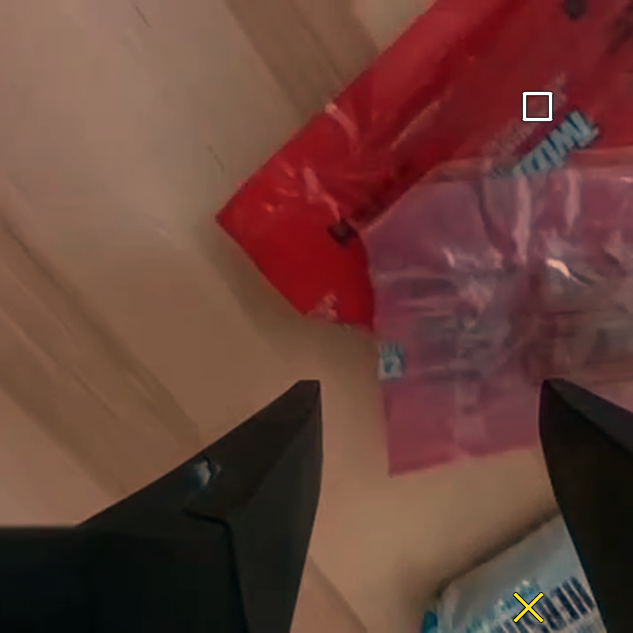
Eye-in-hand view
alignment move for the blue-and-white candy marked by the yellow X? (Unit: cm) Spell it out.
Two centimetres right, five centimetres down.
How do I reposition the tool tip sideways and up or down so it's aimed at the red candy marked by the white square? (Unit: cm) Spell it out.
Two centimetres right, five centimetres up.
